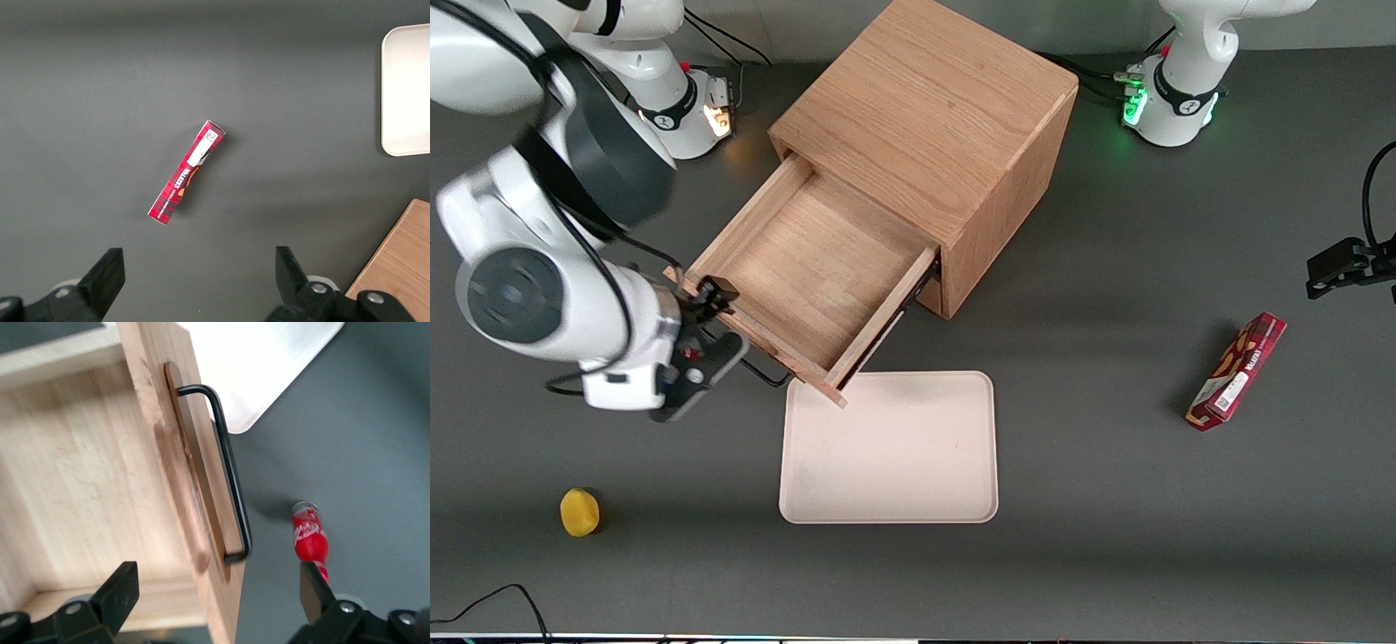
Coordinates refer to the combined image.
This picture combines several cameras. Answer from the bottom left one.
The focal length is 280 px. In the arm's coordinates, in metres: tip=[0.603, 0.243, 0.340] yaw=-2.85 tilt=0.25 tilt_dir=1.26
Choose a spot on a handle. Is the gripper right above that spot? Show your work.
Handle: pixel (234, 479)
Spot straight below the gripper: (236, 502)
Gap right in the picture ≈ -0.001 m
Gap up in the picture ≈ 0.020 m
Picture right, in the arm's axes = (cos(yaw), sin(yaw)) = (cos(-2.85), sin(-2.85)) = (-0.958, -0.287)
Picture up, in the arm's axes = (-sin(yaw), cos(yaw)) = (0.287, -0.958)
Move = gap right · picture right + gap up · picture up = -0.001 · (-0.958, -0.287) + 0.020 · (0.287, -0.958) = (0.007, -0.019) m
Target = tip + move = (0.603, 0.243) + (0.007, -0.019) = (0.610, 0.224) m
Distance to move = √(0.007² + (-0.019)²) = 0.02025 m
Lined up (within 0.02 m)? 0.02025 ≥ 0.02, so no
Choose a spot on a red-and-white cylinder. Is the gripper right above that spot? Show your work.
Red-and-white cylinder: pixel (308, 540)
Spot straight below the gripper: (236, 502)
Gap right in the picture ≈ 0.084 m
Gap up in the picture ≈ -0.133 m
Picture right, in the arm's axes = (cos(yaw), sin(yaw)) = (cos(-2.85), sin(-2.85)) = (-0.958, -0.287)
Picture up, in the arm's axes = (-sin(yaw), cos(yaw)) = (0.287, -0.958)
Move = gap right · picture right + gap up · picture up = 0.084 · (-0.958, -0.287) + (-0.133) · (0.287, -0.958) = (-0.119, 0.103) m
Target = tip + move = (0.603, 0.243) + (-0.119, 0.103) = (0.484, 0.346) m
Distance to move = √((-0.119)² + 0.103²) = 0.157 m
Lined up (within 0.02 m)? 0.157 ≥ 0.02, so no
